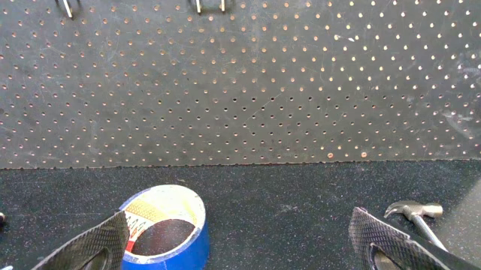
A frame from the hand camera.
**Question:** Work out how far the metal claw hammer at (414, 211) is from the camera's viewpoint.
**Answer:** approximately 27.0 centimetres

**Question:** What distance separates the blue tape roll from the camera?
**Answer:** approximately 21.6 centimetres

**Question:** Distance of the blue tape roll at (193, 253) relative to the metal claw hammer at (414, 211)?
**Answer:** approximately 24.1 centimetres

